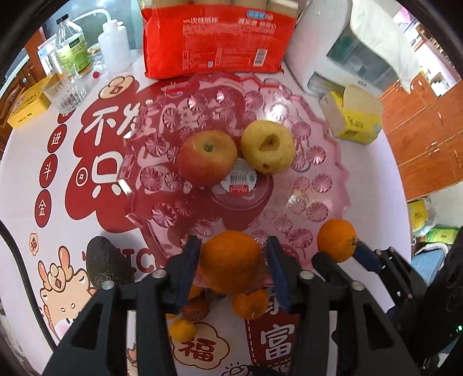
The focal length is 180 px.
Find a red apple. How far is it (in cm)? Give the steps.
Location: (208, 154)
Endpoints: (190, 182), (223, 132)
Span in pixels = √((223 - 190)² + (182 - 132)²) = 60 px
Actual span ≈ 6.7 cm
Distance = focal length × actual span / span in pixels = 180 × 6.7 / 60 = 20.1 cm
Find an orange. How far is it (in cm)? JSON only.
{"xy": [336, 238], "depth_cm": 11.8}
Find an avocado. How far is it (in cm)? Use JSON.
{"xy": [106, 264], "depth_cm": 14.2}
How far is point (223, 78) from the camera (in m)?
0.21
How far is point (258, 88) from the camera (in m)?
0.23
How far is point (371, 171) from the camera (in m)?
0.32
